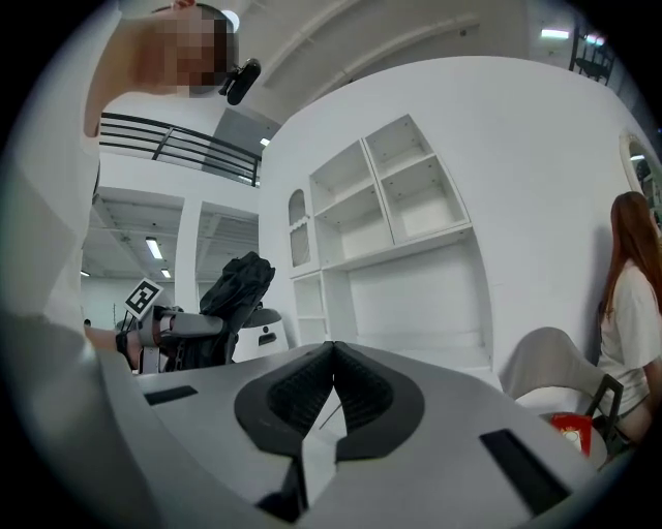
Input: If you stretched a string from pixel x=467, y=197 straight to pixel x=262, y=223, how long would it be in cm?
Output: 212.7
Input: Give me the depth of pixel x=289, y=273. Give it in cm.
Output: 101.4
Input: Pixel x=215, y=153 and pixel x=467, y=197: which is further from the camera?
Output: pixel x=215, y=153
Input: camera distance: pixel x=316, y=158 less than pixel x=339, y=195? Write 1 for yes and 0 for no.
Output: 0
